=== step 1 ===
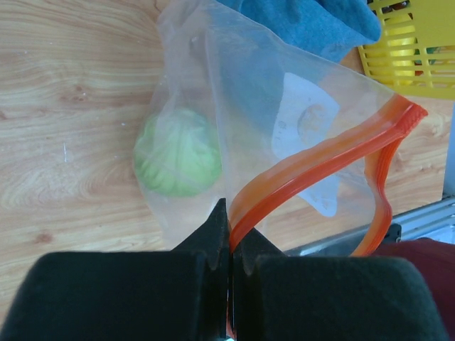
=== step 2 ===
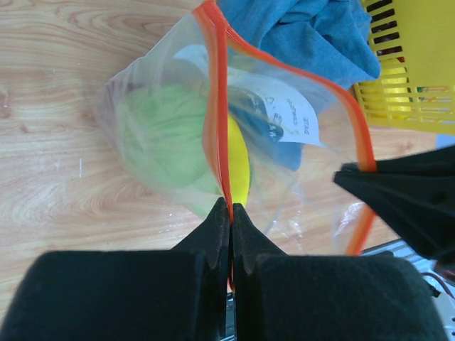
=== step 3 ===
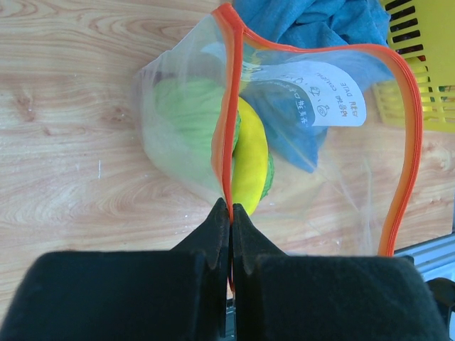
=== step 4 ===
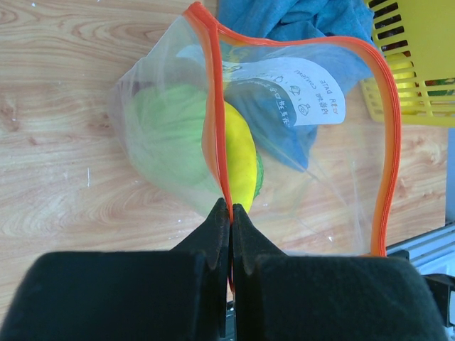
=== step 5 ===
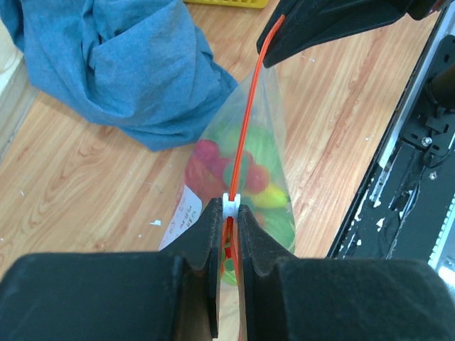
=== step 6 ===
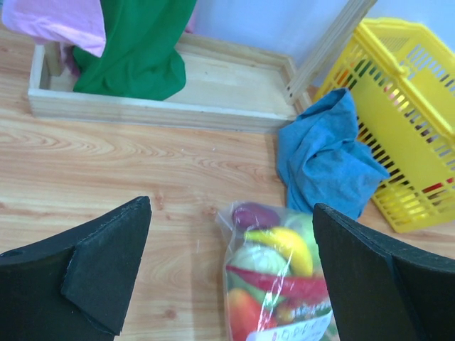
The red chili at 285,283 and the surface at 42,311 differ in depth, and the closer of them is the surface at 42,311.
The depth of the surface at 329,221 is 0.12 m.
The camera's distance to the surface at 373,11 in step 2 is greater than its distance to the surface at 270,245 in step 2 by 0.29 m.
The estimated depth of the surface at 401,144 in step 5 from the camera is 0.41 m.
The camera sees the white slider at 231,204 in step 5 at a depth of 0.14 m.
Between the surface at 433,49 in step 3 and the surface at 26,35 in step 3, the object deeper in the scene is the surface at 433,49 in step 3.
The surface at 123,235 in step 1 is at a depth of 0.36 m.
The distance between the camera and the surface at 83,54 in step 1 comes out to 0.30 m.
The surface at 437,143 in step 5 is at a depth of 0.41 m.
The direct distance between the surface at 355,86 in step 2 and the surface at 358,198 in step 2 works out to 0.34 m.
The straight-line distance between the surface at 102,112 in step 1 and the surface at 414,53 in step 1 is 0.40 m.
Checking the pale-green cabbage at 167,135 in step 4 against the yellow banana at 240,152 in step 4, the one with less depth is the pale-green cabbage.
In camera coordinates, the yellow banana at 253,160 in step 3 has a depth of 0.26 m.
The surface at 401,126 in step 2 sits 0.43 m from the camera.
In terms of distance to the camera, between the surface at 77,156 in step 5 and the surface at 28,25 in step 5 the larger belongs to the surface at 77,156 in step 5.
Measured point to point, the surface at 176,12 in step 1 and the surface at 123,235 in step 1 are 0.28 m apart.
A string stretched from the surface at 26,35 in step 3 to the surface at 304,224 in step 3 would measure 0.44 m.
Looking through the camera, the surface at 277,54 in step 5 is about 0.15 m away.
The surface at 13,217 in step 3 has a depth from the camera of 0.30 m.
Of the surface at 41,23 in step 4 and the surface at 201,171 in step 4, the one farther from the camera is the surface at 41,23 in step 4.
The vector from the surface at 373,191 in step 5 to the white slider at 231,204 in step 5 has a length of 0.33 m.
